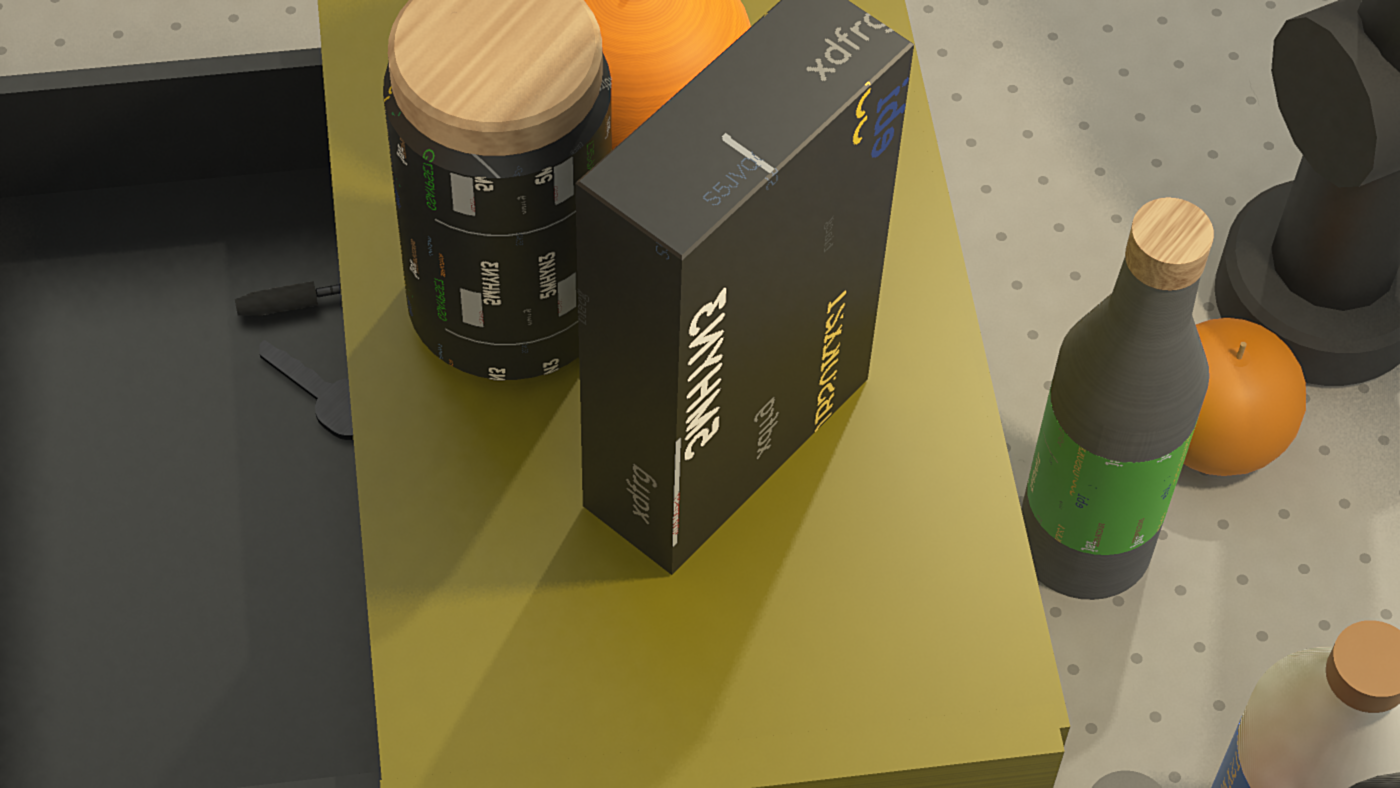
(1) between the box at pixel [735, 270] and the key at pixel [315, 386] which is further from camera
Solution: The key.
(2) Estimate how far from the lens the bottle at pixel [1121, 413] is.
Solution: Approximately 108.5 centimeters.
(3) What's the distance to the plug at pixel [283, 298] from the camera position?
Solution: Approximately 101.6 centimeters.
